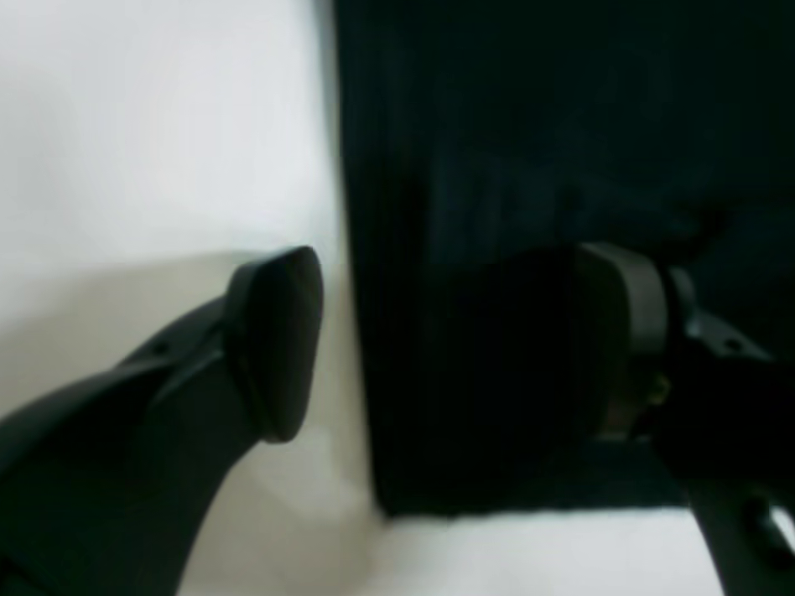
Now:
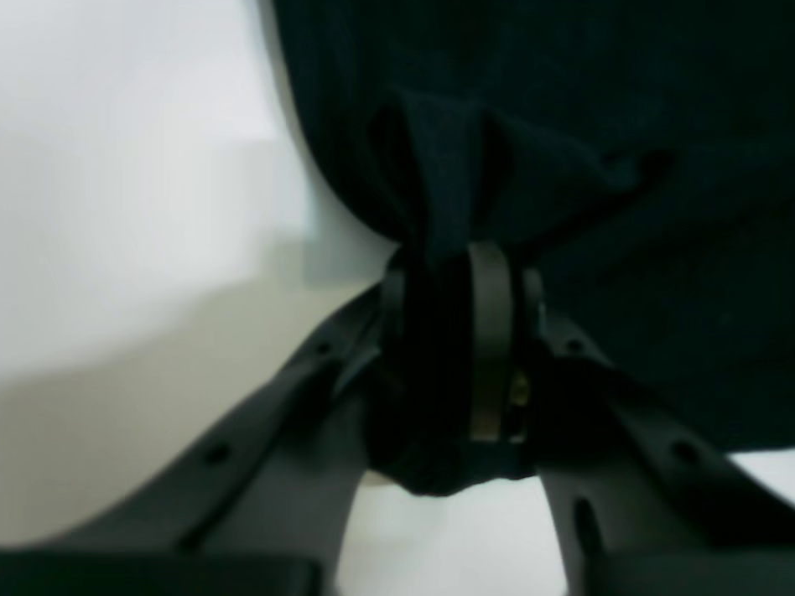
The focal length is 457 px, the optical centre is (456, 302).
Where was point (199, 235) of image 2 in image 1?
hidden
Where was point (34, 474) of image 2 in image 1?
out of view
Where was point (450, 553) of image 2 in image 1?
out of view
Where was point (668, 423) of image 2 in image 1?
on the gripper
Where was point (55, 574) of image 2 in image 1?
on the gripper
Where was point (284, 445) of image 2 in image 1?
on the gripper
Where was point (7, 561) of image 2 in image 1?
on the gripper
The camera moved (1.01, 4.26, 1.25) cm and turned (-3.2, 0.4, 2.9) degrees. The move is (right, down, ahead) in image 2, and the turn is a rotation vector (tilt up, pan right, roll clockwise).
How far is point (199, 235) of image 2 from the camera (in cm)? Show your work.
Same point in image 1: hidden, so can't triangulate
Depth by eye ≈ 13.1 cm
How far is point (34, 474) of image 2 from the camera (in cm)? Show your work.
Same point in image 1: out of view, so can't triangulate
Depth by eye ≈ 12.5 cm
